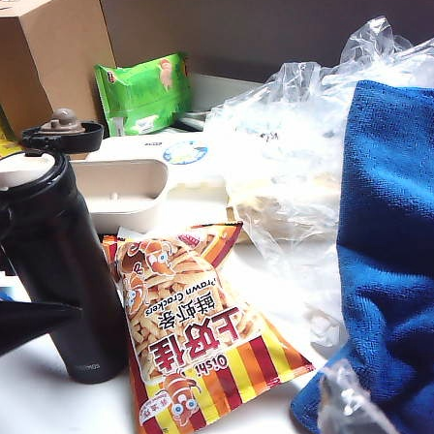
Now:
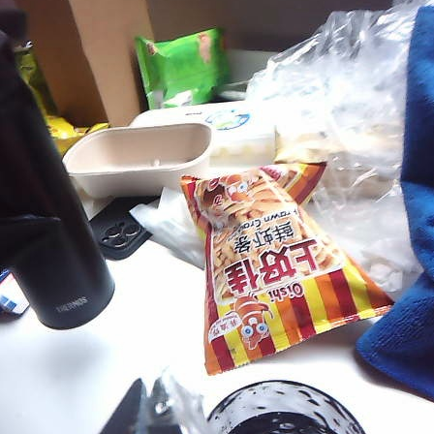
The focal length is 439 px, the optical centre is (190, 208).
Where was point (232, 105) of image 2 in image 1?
[191, 136]
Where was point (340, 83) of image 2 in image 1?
[291, 130]
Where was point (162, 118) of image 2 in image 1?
[120, 151]
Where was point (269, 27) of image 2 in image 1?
[230, 55]
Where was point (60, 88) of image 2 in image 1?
[17, 115]
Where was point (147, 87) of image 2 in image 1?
[107, 114]
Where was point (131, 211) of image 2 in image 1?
hidden
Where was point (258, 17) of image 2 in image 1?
[219, 45]
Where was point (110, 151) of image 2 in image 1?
hidden
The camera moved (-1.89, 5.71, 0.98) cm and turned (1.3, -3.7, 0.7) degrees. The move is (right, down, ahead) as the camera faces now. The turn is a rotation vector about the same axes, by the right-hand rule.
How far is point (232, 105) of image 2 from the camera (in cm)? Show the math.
In image 1: (191, 136)
Lens distortion: small
With the camera's turn undone = (191, 136) rotated by (-1.3, 3.7, -0.7) degrees = (219, 146)
Shift in y = 146 − 105 = 41 px
Pixels from centre = 146 − 208 = -62 px
Depth = (focal length × move down − pixels from centre × move ahead) ÷ shift = (439 × 5.71 − (-62) × 0.98) ÷ 41 = (2506.69 − (-60.76)) ÷ 41 = 2567.45 ÷ 41 = 62.6 cm
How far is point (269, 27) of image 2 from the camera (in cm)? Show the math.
In image 1: (230, 55)
Lens distortion: small
With the camera's turn undone = (230, 55) rotated by (-1.3, 3.7, -0.7) degrees = (257, 64)
Shift in y = 64 − 27 = 37 px
Pixels from centre = 64 − 208 = -144 px
Depth = (focal length × move down − pixels from centre × move ahead) ÷ shift = (439 × 5.71 − (-144) × 0.98) ÷ 37 = (2506.69 − (-141.12)) ÷ 37 = 2647.81 ÷ 37 = 71.6 cm
